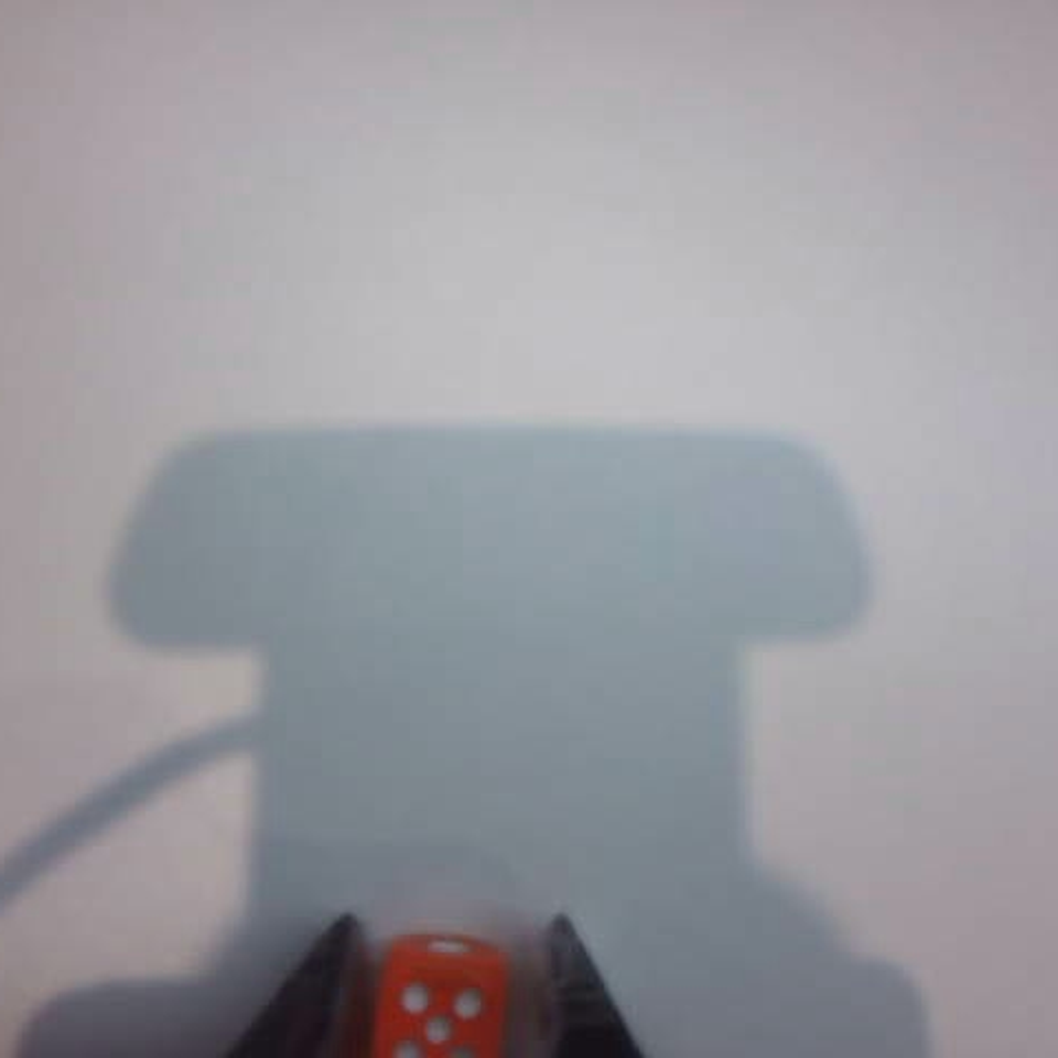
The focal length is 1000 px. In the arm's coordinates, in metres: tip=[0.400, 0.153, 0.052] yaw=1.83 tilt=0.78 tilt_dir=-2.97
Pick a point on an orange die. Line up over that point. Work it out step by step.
Orange die: at (441, 992)
Going straight down, the gripper lands at: (454, 896)
Offset right in the image ≈ -0.001 m
Offset up in the image ≈ -0.007 m
Image right, in the arm's axes = (cos(yaw), sin(yaw)) = (cos(1.83), sin(1.83)) = (-0.256, 0.967)
Image up, in the arm's axes = (-sin(yaw), cos(yaw)) = (-0.967, -0.256)
Move = offset right × image right + offset up × image up = -0.001 × (-0.256, 0.967) + (-0.007) × (-0.967, -0.256) = (0.007, 0.001) m
Target = tip + move = (0.400, 0.153) + (0.007, 0.001) = (0.407, 0.154) m
Length of the move = √(0.007² + 0.001²) = 0.007 m
Lined up before moving (within 0.02 m)? 0.007 < 0.02, so yes
